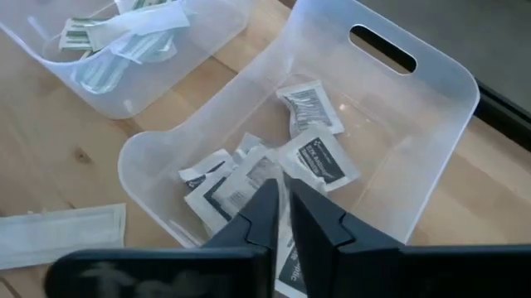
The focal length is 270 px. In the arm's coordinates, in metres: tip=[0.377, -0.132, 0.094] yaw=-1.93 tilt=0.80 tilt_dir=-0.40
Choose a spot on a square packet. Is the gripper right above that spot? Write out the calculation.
Square packet: pixel (320, 161)
Where the gripper would land: (271, 229)
Gap right in the picture: about 0.036 m
Gap up in the picture: about 0.047 m
Picture right, in the arm's axes = (cos(yaw), sin(yaw)) = (cos(-1.93), sin(-1.93)) = (-0.352, -0.936)
Picture up, in the arm's axes = (-sin(yaw), cos(yaw)) = (0.936, -0.352)
Move = gap right * picture right + gap up * picture up = 0.036 * (-0.352, -0.936) + 0.047 * (0.936, -0.352) = (0.031, -0.050) m
Target = tip + move = (0.377, -0.132) + (0.031, -0.050) = (0.408, -0.182) m
Length of the move = sqrt(0.031^2 + (-0.050)^2) = 0.059 m
Lined up (within 0.02 m)? 0.059 >= 0.02, so no
